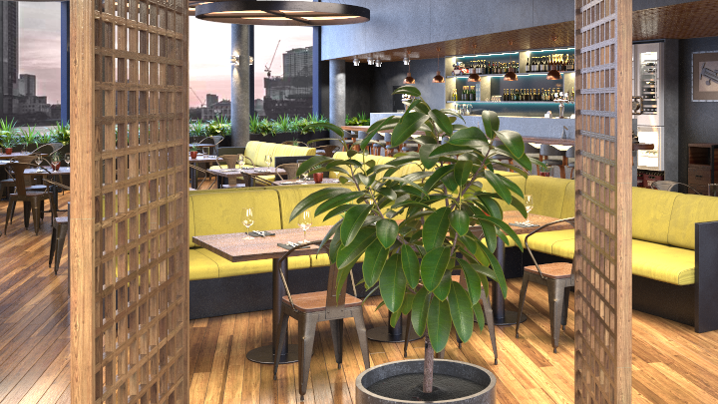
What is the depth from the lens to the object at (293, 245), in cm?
566.1
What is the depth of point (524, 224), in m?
6.601
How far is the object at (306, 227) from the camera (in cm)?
582.6
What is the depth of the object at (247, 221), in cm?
597.3
